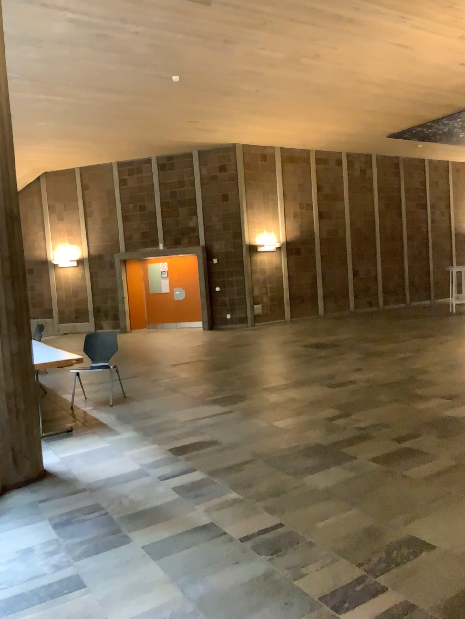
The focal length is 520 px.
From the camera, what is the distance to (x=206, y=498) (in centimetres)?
334

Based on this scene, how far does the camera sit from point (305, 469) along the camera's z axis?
370cm

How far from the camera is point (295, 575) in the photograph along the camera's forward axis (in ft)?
8.02

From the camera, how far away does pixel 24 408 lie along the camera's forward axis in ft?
12.3

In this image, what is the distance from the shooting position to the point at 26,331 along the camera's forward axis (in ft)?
12.6

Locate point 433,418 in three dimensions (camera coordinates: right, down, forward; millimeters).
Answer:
(1802, 998, 4680)

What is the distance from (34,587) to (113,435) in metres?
2.27

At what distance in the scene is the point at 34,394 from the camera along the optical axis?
384 centimetres

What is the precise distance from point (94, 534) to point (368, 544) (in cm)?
151

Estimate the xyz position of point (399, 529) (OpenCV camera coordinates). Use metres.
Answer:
(0.89, 1.20, 2.80)

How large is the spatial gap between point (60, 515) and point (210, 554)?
1099 mm

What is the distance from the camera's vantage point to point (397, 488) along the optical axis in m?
3.30

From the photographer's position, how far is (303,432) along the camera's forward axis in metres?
4.48

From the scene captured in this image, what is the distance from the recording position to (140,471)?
3.85 m

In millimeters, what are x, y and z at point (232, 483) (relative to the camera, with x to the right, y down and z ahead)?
(-6, 1199, 3535)
